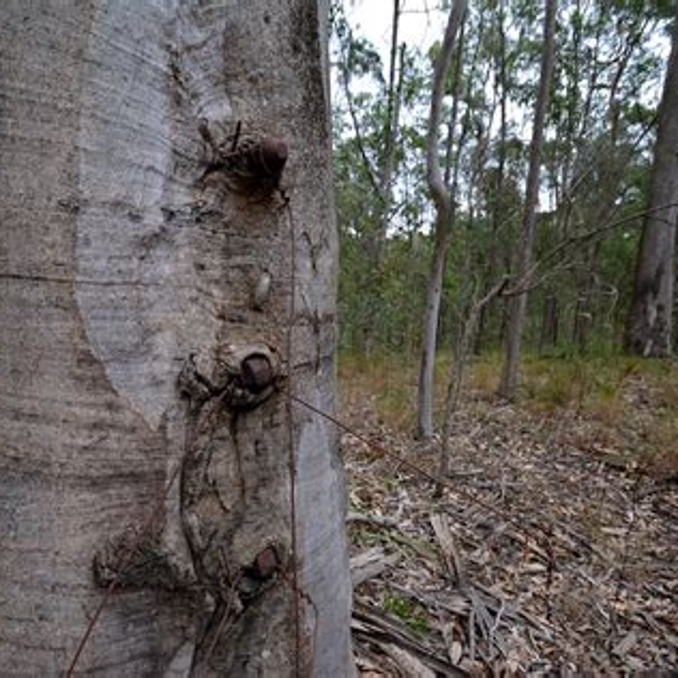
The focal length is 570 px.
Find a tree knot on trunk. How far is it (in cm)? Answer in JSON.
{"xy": [232, 376], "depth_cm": 65.7}
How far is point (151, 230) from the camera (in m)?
0.64
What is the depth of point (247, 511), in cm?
68.4
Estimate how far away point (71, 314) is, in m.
0.63
